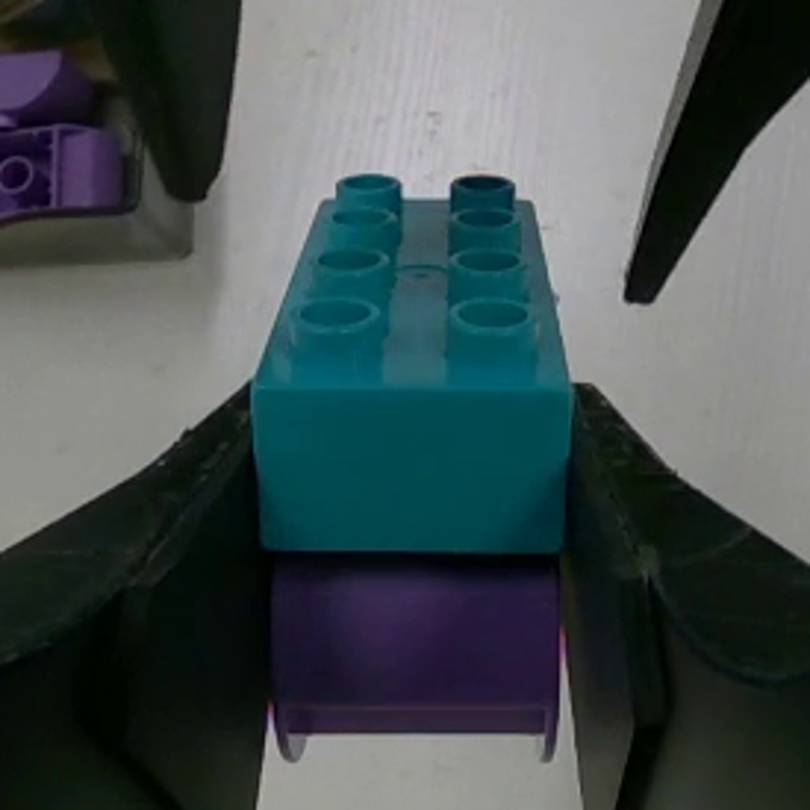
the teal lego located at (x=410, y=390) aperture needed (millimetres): 31
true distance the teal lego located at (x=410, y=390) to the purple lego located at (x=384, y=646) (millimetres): 31
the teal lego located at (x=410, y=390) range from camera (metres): 0.113
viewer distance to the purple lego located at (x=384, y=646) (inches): 4.9
